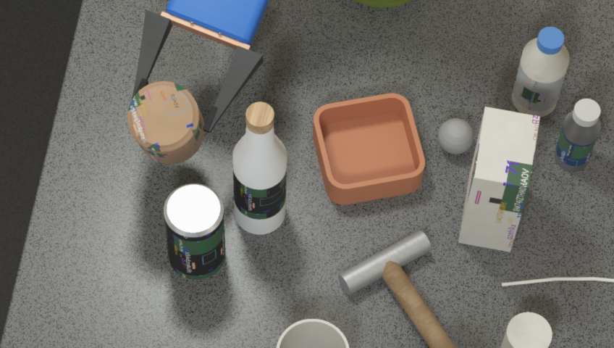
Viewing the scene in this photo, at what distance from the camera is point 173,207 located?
192.0 cm

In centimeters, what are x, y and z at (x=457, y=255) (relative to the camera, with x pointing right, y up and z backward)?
(17.4, -9.5, -203.6)

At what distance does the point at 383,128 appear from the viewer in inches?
83.01

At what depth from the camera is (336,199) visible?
2.054 metres

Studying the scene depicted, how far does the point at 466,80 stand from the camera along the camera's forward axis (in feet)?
7.040

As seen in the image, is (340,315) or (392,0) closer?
(340,315)

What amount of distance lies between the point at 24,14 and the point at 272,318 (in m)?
1.391

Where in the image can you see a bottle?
(578, 136)

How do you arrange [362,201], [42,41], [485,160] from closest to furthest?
[485,160]
[362,201]
[42,41]

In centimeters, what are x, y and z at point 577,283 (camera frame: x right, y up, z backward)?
(31.2, -12.7, -202.3)

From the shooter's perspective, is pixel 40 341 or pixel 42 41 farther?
pixel 42 41

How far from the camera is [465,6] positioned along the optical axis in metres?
2.196

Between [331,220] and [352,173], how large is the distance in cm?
6.5

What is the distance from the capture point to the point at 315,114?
6.798 ft

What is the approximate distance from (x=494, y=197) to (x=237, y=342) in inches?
13.11

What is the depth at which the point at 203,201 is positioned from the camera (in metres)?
1.924

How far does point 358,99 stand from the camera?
2083 mm

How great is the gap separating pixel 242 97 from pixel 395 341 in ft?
1.188
